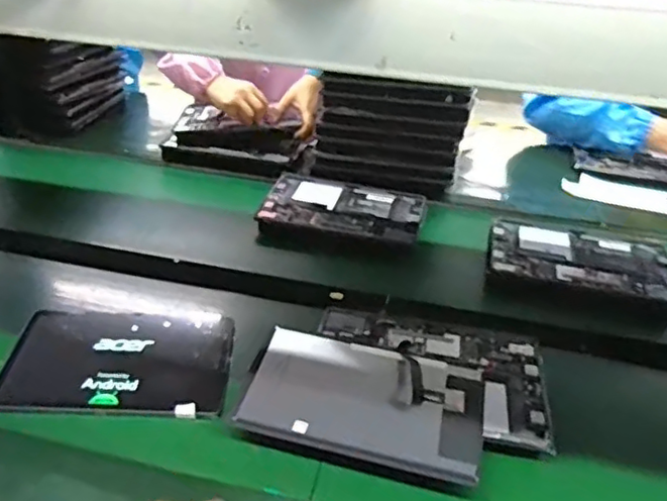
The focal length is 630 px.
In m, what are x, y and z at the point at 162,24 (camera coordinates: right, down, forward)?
(-0.103, -0.136, 0.374)

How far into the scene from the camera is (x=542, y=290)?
0.90 metres

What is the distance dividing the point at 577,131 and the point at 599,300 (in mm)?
549

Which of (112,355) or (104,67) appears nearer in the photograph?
(112,355)

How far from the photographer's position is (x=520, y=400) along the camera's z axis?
27.29 inches

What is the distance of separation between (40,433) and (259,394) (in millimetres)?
234

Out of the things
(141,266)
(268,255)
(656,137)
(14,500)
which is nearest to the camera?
(14,500)

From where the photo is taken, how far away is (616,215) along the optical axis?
1151 millimetres

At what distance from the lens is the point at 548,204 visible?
1.16 meters

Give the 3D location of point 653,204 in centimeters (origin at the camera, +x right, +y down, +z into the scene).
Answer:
(57.0, -8.2, 117.0)

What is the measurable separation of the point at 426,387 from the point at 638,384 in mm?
382

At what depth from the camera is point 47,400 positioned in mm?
671

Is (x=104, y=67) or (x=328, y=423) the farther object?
(x=104, y=67)

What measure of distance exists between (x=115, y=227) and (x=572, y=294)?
2.739ft

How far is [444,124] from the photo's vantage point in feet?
3.54

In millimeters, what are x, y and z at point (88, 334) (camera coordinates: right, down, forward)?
(-298, 102, 749)

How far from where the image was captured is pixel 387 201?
105.1cm

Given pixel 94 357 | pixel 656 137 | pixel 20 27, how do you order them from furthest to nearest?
pixel 656 137
pixel 94 357
pixel 20 27

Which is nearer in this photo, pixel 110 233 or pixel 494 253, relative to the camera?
pixel 494 253

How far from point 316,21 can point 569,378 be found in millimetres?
728

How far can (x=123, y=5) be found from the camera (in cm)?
37.0

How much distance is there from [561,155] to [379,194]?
48.2 centimetres

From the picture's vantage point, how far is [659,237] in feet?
3.46
